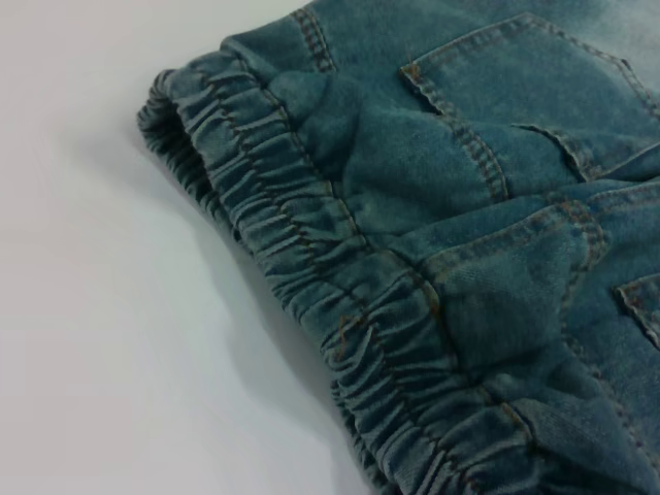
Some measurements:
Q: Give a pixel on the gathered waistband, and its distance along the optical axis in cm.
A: 310,268, 21.9 centimeters
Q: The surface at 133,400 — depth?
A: The distance between the camera and the surface at 133,400 comes out to 19.9 centimeters.
